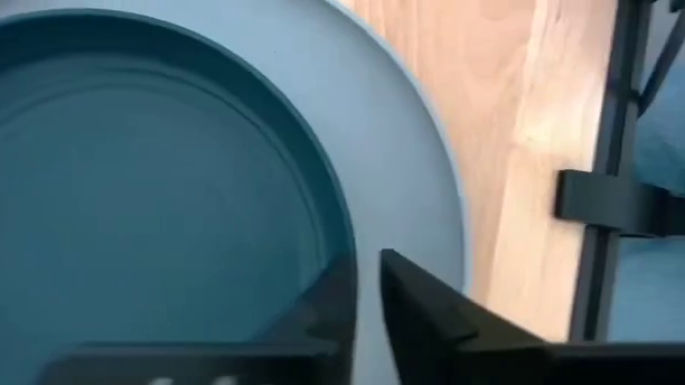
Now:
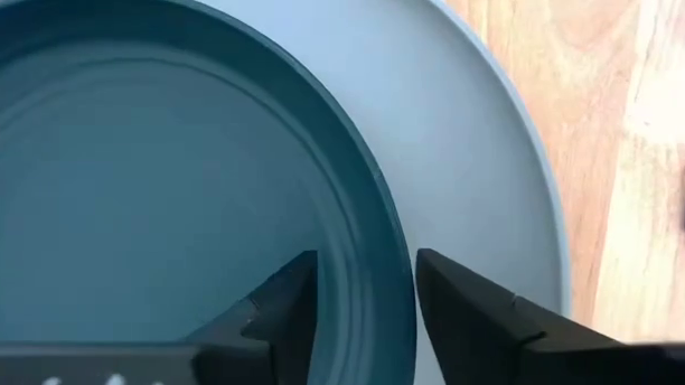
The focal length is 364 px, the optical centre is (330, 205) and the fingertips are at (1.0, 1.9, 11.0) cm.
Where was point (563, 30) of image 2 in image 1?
[472, 64]
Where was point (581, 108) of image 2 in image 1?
[484, 123]
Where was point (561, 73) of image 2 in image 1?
[470, 96]
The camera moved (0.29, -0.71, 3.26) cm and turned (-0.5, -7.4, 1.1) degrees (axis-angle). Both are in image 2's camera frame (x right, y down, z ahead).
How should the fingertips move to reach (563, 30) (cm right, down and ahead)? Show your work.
In image 1: (472, 64)
Lens distortion: small
Corrected for the turn = (472, 64) rotated by (0.5, 7.4, -1.1) degrees = (527, 48)
Disparity in x = 527 - 563 = -36 px
Pixels from centre = 527 - 330 = 197 px
Depth = (focal length * move right - pixels from centre * move ahead) / disparity = (364 * 0.29 - 197 * 3.26) / (-36) = (105.56 - 642.22) / (-36) = -536.66 / (-36) = 14.9 cm
Right of the camera ~ 9.7 cm
Down from the camera ~ -7.3 cm
Offset = (right, down, depth) - fingertips = (9.7, -7.3, 14.9) - (1.0, 1.9, 11.0) = (8.7, -9.2, 3.9) cm
Between the fingers? no
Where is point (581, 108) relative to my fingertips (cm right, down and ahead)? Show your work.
In image 1: (484, 123)
Lens distortion: small
Corrected for the turn = (484, 123) rotated by (0.5, 7.4, -1.1) degrees = (542, 110)
Disparity in x = 542 - 581 = -39 px
Pixels from centre = 542 - 330 = 212 px
Depth = (focal length * move right - pixels from centre * move ahead) / disparity = (364 * 0.29 - 212 * 3.26) / (-39) = (105.56 - 691.12) / (-39) = -585.56 / (-39) = 15.0 cm
Right of the camera ~ 10.5 cm
Down from the camera ~ -4.1 cm
Offset = (right, down, depth) - fingertips = (10.5, -4.1, 15.0) - (1.0, 1.9, 11.0) = (9.5, -6.0, 4.0) cm
Between the fingers? no
